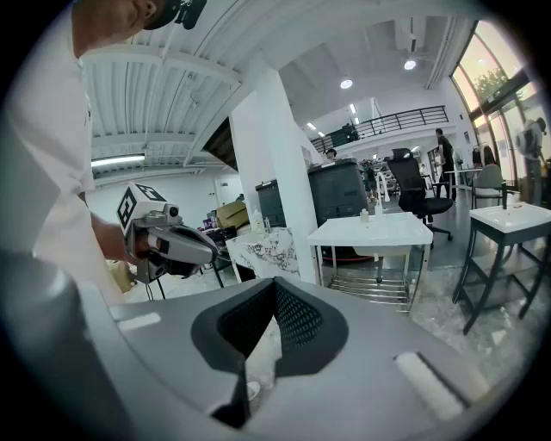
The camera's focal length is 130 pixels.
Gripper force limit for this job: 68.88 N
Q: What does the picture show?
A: A fisheye view past a gripper's dark jaws shows a person holding a handheld device with a black-and-white marker cube, in a bright room with white tables, chairs and other people.
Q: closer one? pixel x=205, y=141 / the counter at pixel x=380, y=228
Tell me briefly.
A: The counter at pixel x=380, y=228 is closer to the camera.
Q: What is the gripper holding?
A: The gripper isn't holding anything; its jaws look empty.
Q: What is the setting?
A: It is a bright indoor workspace with a high white ceiling, large windows and a railed upper level.
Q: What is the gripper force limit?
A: 68.88 N
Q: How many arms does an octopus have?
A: An octopus has eight arms.
